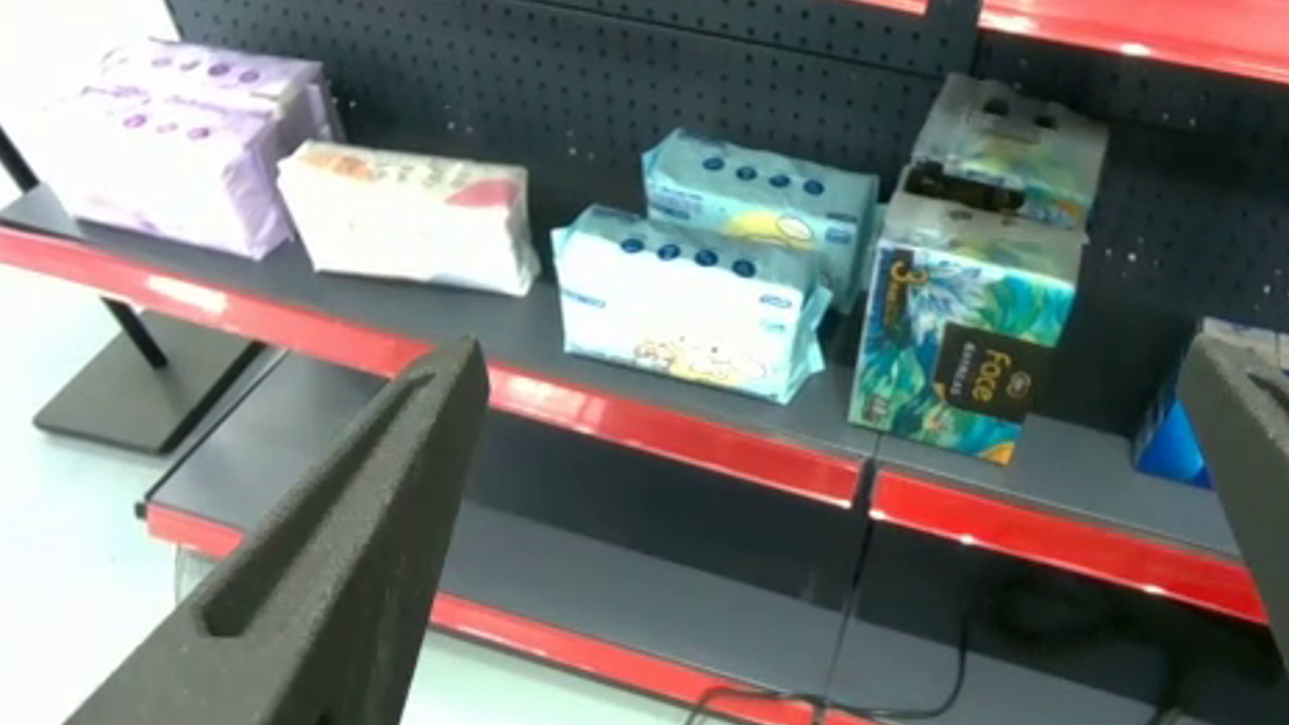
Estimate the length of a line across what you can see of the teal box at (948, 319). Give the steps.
Actual size ≈ 12.8 cm
Edges: (869, 295), (1050, 350)
Size in the image = sqrt((1050 - 869)^2 + (350 - 295)^2) = 189 px
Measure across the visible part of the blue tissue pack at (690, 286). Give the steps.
Actual size ≈ 11.8 cm
Edges: (671, 375), (702, 232)
Size in the image = sqrt((702 - 671)^2 + (375 - 232)^2) = 146 px
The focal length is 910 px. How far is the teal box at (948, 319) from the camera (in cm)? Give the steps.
Depth = focal length * actual size / size in the image = 910 * 12.8 / 189 = 61.6 cm
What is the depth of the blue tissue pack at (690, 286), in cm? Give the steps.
Depth = focal length * actual size / size in the image = 910 * 11.8 / 146 = 73.5 cm
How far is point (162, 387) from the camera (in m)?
1.340
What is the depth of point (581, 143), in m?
0.907
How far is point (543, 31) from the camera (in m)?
0.830
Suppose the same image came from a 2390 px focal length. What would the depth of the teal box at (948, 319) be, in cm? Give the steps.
Depth = focal length * actual size / size in the image = 2390 * 12.8 / 189 = 161.9 cm
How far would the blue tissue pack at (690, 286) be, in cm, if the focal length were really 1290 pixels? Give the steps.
Depth = focal length * actual size / size in the image = 1290 * 11.8 / 146 = 104.3 cm
